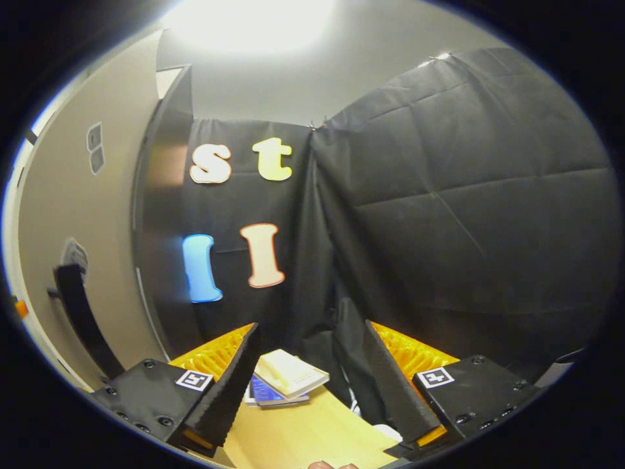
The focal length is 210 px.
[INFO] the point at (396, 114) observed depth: 22 inches
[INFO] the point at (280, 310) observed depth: 35 inches
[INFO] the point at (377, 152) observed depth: 26 inches
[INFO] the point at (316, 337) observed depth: 35 inches
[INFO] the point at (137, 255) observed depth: 9 inches
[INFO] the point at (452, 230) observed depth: 17 inches
